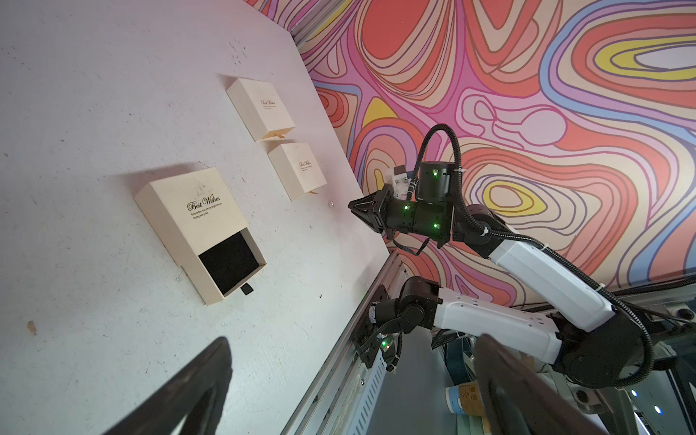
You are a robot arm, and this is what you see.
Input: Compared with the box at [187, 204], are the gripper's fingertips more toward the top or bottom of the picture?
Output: bottom
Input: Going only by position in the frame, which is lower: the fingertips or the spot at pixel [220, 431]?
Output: the spot at pixel [220, 431]
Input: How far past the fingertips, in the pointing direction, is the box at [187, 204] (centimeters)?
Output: 16.8 cm
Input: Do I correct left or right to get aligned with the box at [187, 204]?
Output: left
